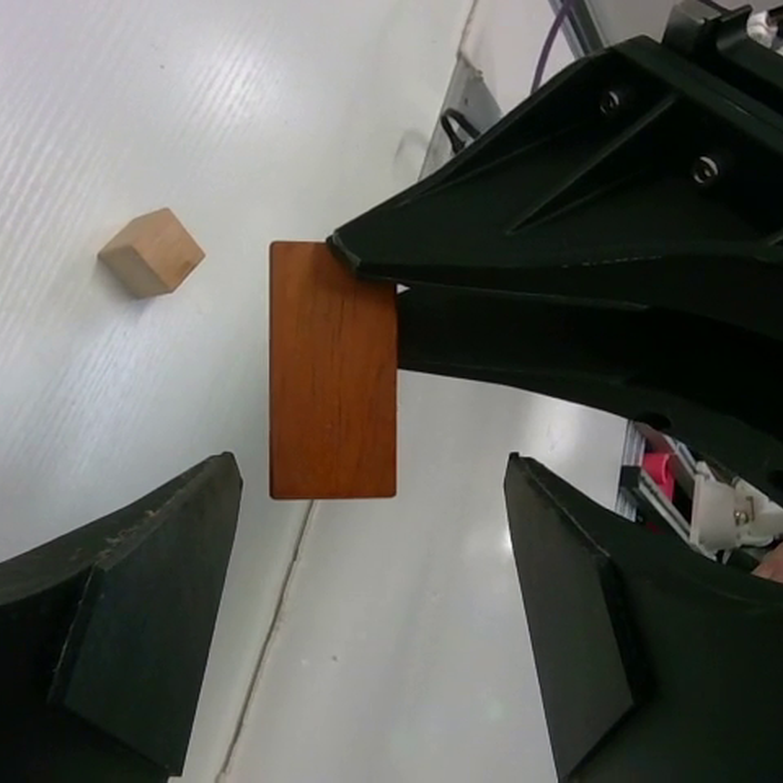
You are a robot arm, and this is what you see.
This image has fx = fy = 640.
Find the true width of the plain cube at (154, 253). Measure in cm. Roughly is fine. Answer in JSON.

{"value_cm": 4}

